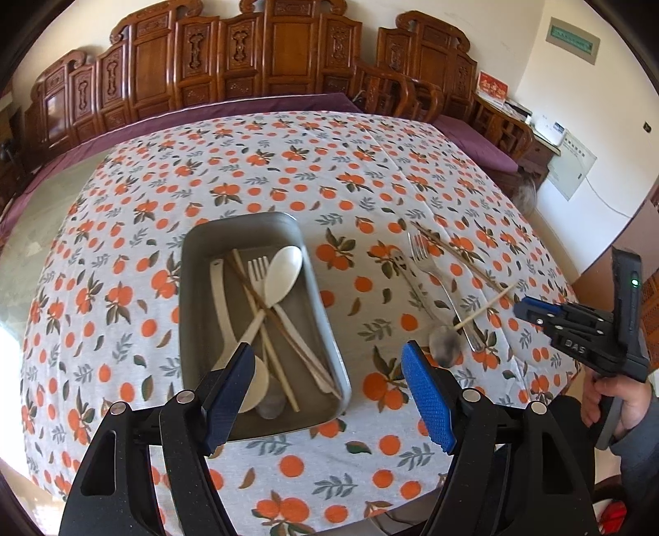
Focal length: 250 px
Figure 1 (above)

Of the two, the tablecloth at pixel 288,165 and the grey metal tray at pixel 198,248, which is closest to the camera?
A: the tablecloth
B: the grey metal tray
B
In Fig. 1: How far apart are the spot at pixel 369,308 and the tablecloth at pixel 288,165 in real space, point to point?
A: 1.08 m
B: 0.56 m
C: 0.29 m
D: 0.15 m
C
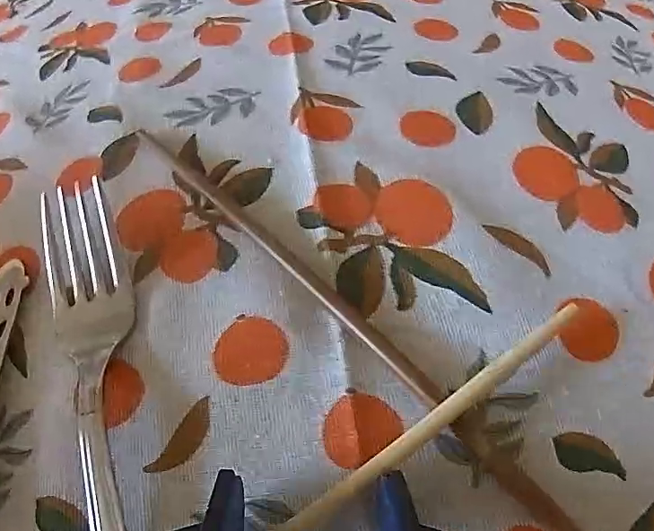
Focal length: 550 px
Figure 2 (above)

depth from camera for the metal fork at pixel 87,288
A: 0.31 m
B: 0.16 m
B
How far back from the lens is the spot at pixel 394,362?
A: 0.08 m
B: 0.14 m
B
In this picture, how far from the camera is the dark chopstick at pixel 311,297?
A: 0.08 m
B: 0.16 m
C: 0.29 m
B
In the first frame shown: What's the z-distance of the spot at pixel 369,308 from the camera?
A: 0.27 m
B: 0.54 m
A
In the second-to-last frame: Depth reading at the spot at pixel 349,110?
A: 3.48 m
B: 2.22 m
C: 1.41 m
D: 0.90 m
D
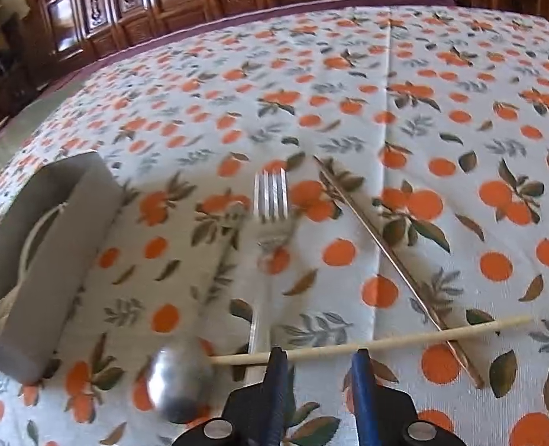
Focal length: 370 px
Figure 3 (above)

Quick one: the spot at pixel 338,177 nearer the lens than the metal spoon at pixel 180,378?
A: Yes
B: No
B
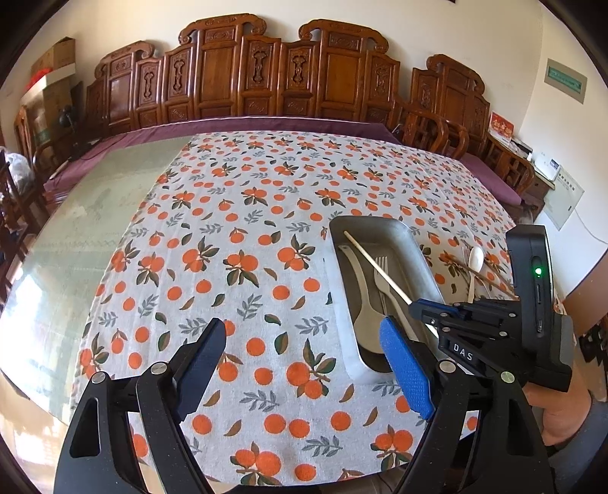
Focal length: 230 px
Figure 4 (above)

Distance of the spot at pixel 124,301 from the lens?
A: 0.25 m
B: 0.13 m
A
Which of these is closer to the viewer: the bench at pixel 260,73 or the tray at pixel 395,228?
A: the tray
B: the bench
A
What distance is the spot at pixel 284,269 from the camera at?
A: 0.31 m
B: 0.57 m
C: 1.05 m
A
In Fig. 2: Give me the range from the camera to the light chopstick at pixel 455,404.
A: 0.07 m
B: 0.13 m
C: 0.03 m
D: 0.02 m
B
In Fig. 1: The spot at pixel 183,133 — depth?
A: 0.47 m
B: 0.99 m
A
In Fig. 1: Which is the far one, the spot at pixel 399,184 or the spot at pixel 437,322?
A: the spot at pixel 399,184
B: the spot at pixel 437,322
A
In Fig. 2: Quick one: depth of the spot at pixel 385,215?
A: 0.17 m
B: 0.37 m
A
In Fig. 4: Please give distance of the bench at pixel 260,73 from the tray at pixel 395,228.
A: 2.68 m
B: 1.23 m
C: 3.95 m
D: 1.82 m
B
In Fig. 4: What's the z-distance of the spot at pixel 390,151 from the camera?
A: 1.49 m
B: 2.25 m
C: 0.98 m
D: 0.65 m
D
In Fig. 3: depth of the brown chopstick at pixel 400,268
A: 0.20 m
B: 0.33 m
A
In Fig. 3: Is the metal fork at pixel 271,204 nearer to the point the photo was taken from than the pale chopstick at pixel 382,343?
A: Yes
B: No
B
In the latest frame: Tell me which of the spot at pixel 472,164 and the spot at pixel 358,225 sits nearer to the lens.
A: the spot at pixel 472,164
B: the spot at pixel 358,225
B
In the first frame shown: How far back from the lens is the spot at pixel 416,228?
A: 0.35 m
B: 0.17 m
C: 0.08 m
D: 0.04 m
A
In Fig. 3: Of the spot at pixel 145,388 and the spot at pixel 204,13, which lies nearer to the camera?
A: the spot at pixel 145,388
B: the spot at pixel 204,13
A
